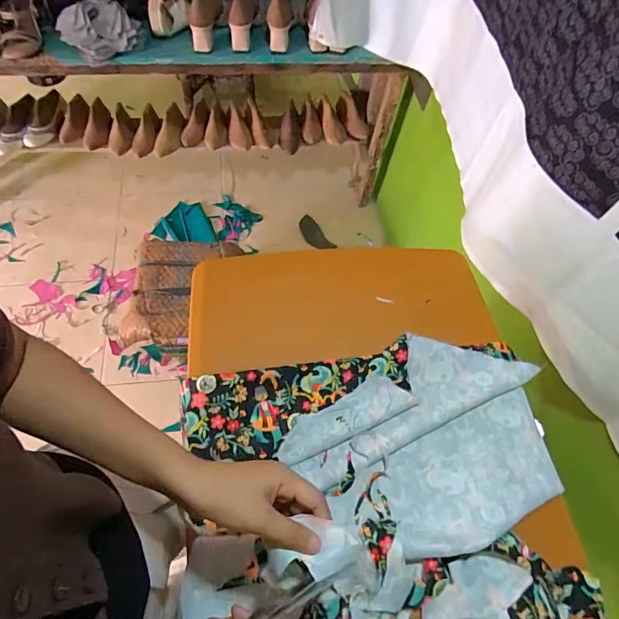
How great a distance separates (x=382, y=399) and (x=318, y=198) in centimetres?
138.5

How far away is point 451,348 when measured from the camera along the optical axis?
2.052ft

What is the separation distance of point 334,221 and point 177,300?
94.8 cm

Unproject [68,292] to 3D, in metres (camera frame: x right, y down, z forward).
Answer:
(-0.826, -0.057, 1.393)

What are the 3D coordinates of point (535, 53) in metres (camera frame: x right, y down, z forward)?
(0.374, -0.424, 0.721)

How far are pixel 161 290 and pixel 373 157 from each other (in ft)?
2.825

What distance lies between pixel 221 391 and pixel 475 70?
0.951 m

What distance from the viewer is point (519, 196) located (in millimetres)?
722

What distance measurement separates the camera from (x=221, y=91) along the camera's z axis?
1822mm

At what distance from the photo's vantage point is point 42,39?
1051 mm

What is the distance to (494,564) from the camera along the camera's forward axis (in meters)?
0.497

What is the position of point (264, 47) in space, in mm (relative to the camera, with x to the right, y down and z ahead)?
(-123, -697, 1131)

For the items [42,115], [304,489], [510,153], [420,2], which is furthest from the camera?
[42,115]

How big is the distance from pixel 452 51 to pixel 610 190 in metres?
0.669

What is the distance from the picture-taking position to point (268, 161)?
173.3cm

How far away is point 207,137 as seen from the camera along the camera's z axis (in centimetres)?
148.5

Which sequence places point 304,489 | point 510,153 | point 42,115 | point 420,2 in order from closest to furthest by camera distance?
point 304,489
point 510,153
point 420,2
point 42,115

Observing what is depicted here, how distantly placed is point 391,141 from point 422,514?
1228 millimetres

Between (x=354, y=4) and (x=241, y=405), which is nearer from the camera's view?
(x=241, y=405)

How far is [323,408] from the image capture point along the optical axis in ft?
1.865

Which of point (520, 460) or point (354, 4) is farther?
point (354, 4)

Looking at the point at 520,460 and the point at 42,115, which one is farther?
the point at 42,115

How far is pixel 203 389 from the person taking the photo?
1.854 feet
